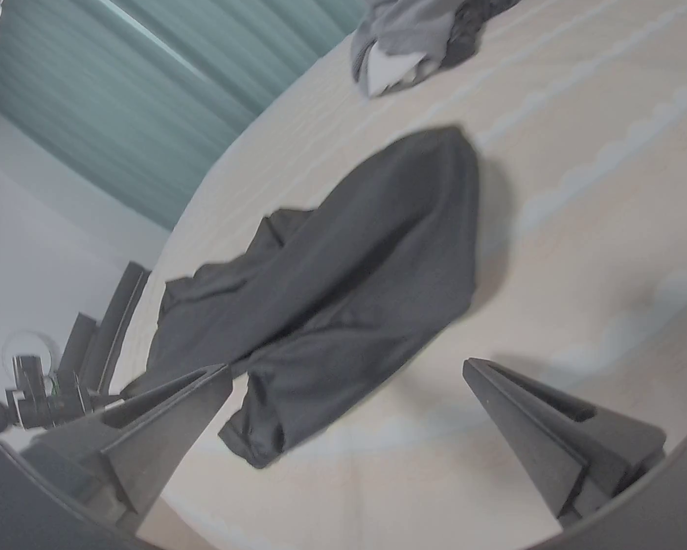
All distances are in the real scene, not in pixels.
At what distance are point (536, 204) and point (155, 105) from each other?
2079mm

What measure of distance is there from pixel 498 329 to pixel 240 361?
0.652 feet

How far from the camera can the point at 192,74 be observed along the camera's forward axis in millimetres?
1104

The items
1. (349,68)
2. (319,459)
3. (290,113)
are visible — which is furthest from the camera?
(290,113)

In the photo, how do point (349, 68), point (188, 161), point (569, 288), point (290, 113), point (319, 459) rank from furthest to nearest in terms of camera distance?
point (188, 161) → point (290, 113) → point (349, 68) → point (319, 459) → point (569, 288)

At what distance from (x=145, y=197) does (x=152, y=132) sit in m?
0.73

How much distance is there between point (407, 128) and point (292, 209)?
152mm

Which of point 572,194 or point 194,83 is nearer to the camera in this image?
point 572,194

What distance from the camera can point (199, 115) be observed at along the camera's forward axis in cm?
134.2

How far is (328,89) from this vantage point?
0.48m

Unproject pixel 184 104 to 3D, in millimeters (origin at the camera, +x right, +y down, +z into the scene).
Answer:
(-1059, -1089, 1256)

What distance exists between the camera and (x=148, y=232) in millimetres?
2135

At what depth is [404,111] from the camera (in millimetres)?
237

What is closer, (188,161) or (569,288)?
(569,288)

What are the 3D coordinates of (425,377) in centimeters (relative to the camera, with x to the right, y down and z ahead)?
(4.1, 5.2, 12.3)

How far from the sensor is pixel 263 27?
37.09 inches

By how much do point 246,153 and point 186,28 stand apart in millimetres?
1116

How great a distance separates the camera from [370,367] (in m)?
0.14

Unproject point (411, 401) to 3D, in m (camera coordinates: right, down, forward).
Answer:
(0.034, 0.065, 0.122)

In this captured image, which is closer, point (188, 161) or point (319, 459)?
point (319, 459)

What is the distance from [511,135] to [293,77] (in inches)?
61.48

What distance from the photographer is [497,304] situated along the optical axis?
0.11 metres

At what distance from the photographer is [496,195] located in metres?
0.13
